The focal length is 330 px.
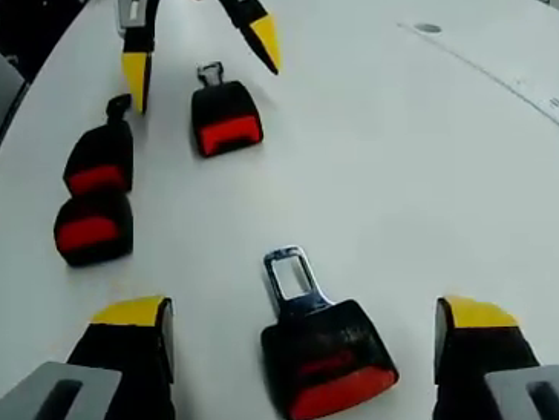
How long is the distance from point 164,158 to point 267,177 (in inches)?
3.52

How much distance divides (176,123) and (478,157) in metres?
0.26

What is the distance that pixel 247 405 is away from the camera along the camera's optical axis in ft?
0.45

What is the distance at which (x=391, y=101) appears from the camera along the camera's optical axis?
27.6 cm

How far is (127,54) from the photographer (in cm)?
22.0

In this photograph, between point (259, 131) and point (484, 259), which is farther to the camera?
point (259, 131)

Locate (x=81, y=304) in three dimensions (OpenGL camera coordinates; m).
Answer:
(-0.124, -0.064, -0.172)

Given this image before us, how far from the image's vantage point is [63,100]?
13.57 inches

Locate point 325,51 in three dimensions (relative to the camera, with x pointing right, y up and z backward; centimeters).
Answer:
(5.5, 18.9, -35.2)

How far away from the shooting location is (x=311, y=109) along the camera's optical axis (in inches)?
10.87

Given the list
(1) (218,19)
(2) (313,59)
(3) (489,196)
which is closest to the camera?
(3) (489,196)

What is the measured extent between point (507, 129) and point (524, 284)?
16.2 cm

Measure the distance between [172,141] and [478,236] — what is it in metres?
0.25

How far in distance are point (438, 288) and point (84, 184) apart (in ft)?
0.78

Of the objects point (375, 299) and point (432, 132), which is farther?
point (432, 132)

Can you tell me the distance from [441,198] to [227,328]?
15.9 centimetres

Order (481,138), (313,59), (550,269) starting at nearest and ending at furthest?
(550,269)
(481,138)
(313,59)

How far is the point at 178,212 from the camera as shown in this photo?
0.702 ft

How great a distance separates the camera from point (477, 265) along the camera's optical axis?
16.7 cm

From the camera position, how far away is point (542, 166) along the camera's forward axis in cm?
20.8

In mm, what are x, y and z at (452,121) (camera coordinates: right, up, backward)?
(155, 74, -252)

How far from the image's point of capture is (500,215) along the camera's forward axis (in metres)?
0.19

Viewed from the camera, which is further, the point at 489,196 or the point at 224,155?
the point at 224,155
